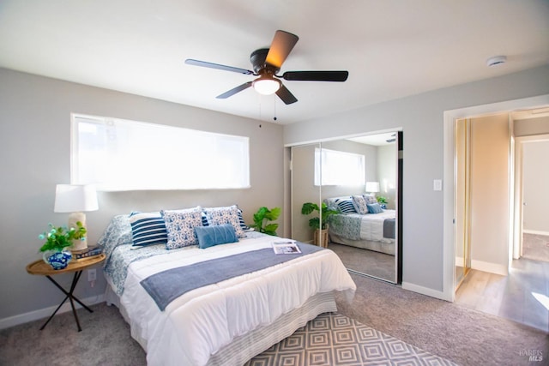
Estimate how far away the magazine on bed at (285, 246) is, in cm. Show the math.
Edges: (272, 248), (298, 247)
Real size ≈ 27.1 cm
Size in the image = sqrt((298 - 272)^2 + (248 - 247)^2) = 26 px
Focal length ≈ 240 px
Distance from the camera = focal length * real size / size in the image = 240 * 27.1 / 26 = 250.2 cm
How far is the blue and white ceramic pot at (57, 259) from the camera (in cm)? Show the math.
Edges: (43, 259), (72, 259)
Real size ≈ 25.5 cm
Size in the image = 72 - 43 = 29 px
Distance from the camera = focal length * real size / size in the image = 240 * 25.5 / 29 = 211.0 cm
